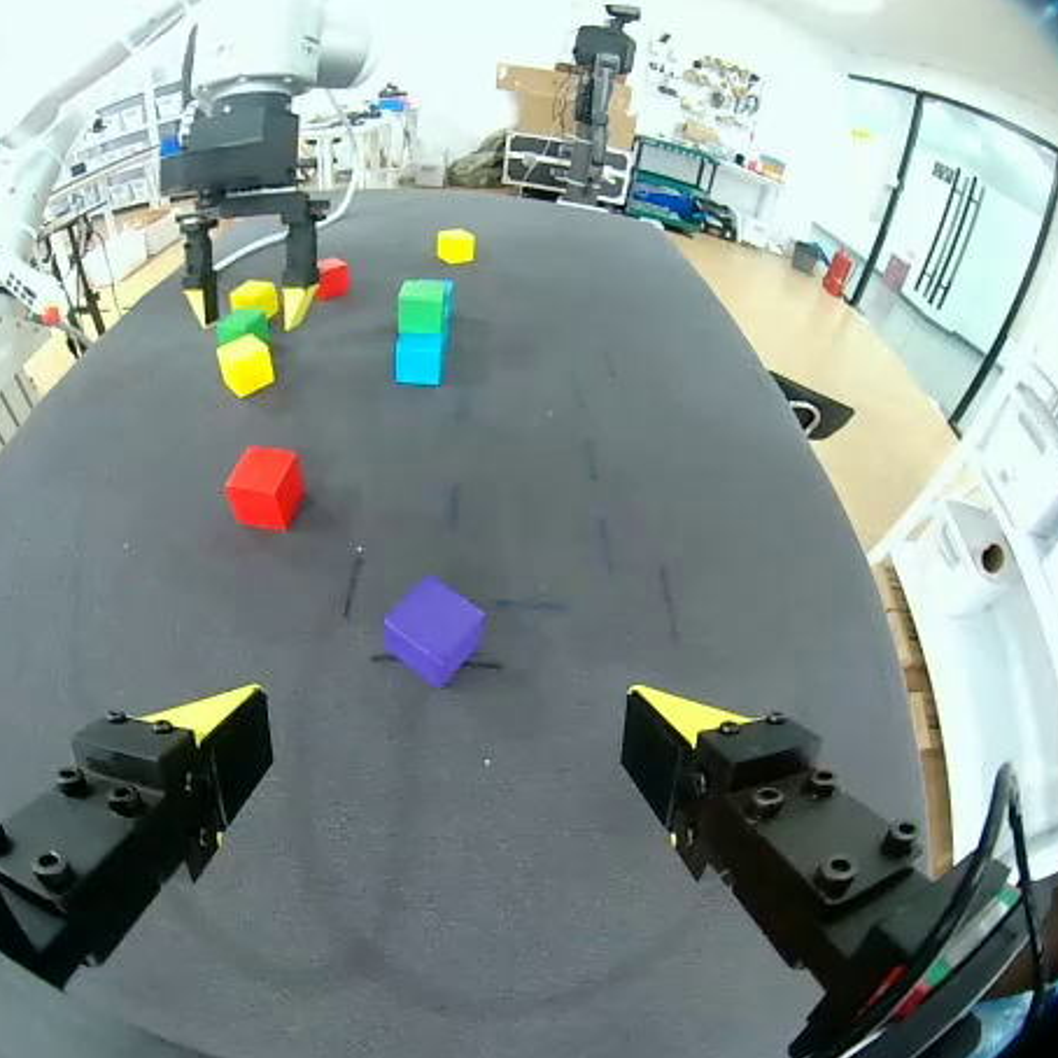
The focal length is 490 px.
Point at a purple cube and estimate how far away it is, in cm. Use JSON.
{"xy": [436, 625], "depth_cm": 18.9}
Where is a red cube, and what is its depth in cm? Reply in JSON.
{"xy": [266, 485], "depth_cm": 23.0}
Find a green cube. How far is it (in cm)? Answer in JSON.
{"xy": [420, 299], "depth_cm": 30.2}
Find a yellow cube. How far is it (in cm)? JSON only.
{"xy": [245, 362], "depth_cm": 30.5}
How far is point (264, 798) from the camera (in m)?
0.17
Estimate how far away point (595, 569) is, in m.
0.24
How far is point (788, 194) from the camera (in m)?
2.93
